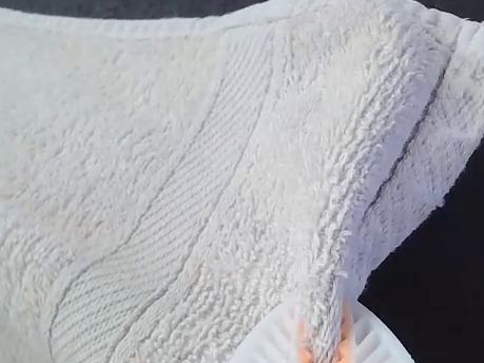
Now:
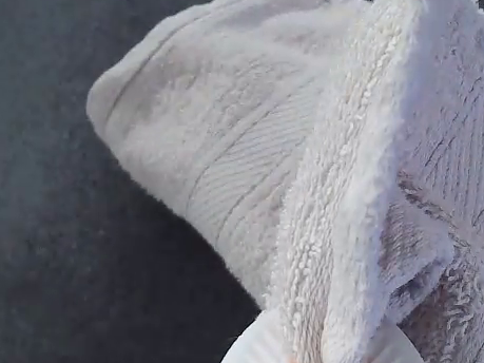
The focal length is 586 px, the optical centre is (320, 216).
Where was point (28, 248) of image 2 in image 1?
out of view
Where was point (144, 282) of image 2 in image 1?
out of view
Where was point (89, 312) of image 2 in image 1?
out of view
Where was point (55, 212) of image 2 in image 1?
out of view
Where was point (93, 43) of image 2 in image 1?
out of view
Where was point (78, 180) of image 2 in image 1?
out of view
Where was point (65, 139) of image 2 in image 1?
out of view
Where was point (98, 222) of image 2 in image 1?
out of view
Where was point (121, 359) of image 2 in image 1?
out of view
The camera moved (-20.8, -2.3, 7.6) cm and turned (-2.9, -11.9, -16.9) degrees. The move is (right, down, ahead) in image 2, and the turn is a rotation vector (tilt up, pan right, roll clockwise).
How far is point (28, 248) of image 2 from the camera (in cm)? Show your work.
Match in image 1: out of view, so can't triangulate
Estimated depth: about 28.9 cm
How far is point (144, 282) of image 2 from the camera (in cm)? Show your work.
Match in image 1: out of view, so can't triangulate
Estimated depth: about 24.5 cm
